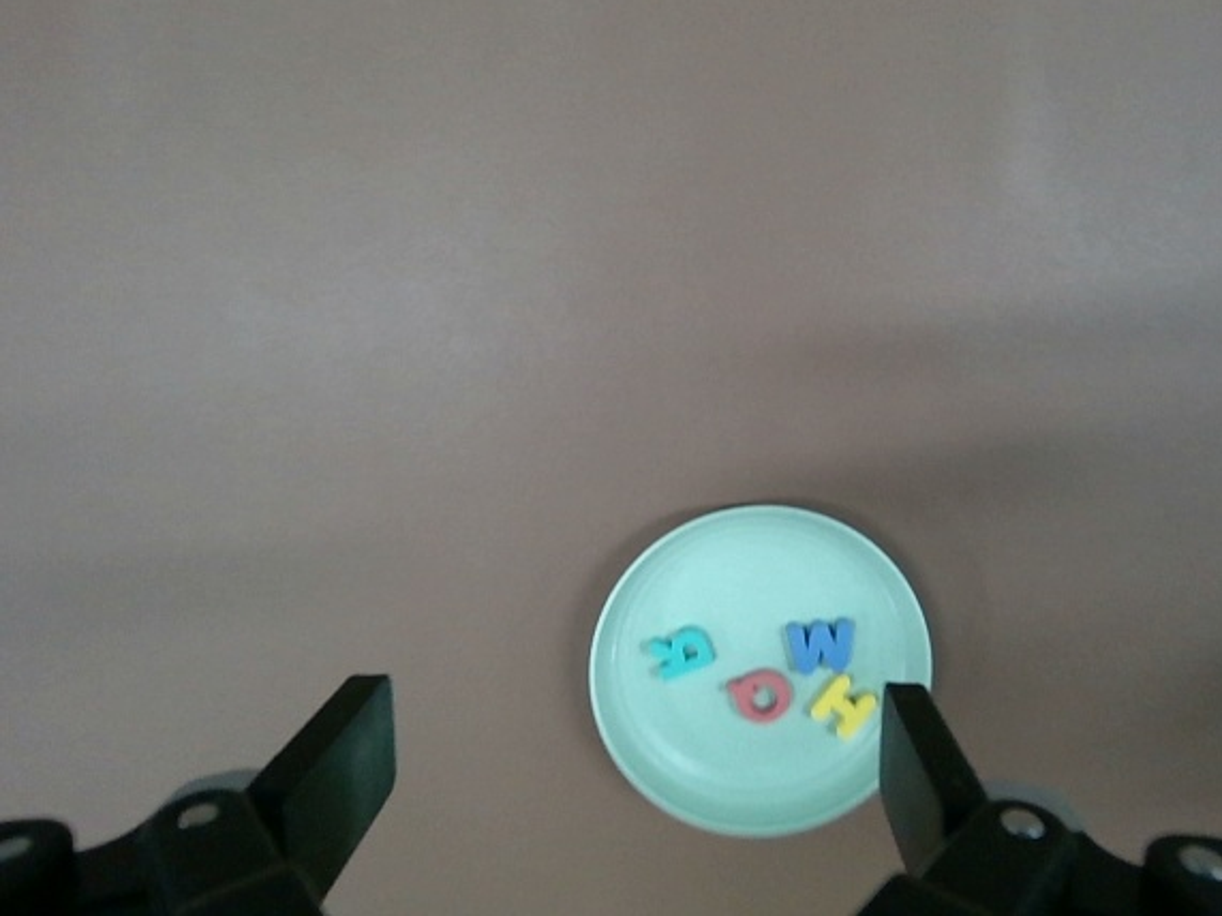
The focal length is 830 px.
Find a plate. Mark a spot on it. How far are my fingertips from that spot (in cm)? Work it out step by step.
Where the fingertips would meet: at (639, 725), depth ≈ 16.4 cm
Plate: at (735, 628), depth ≈ 50.2 cm
Ahead = object depth - fingertip depth = 50.2 - 16.4 = 33.8 cm
Right of the fingertips ≈ 3.7 cm
Down from the fingertips ≈ 6.9 cm
Distance = √(ahead² + right² + down²) = √(33.8² + 3.7² + 6.9²) = 34.7 cm
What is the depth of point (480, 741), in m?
0.506
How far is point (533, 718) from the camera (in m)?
0.506
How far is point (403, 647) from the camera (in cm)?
49.9
